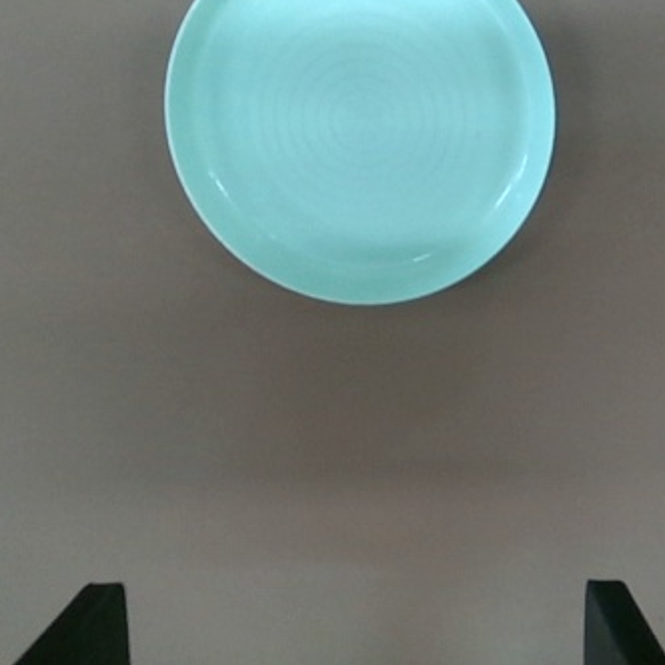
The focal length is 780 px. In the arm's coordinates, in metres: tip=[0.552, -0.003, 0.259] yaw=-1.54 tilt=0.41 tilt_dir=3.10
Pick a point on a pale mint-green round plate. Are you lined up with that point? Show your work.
Pale mint-green round plate: pixel (363, 107)
Going straight down, the gripper lands at: (400, 177)
Error right in the picture ≈ -0.017 m
Error up in the picture ≈ 0.037 m
Picture right, in the arm's axes = (cos(yaw), sin(yaw)) = (cos(-1.54), sin(-1.54)) = (0.031, -1.000)
Picture up, in the arm's axes = (-sin(yaw), cos(yaw)) = (1.000, 0.031)
Move = error right · picture right + error up · picture up = -0.017 · (0.031, -1.000) + 0.037 · (1.000, 0.031) = (0.036, 0.018) m
Goal = tip + move = (0.552, -0.003) + (0.036, 0.018) = (0.588, 0.015) m
Distance to move = √(0.036² + 0.018²) = 0.040 m
Lined up (within 0.02 m)? 0.040 ≥ 0.02, so no
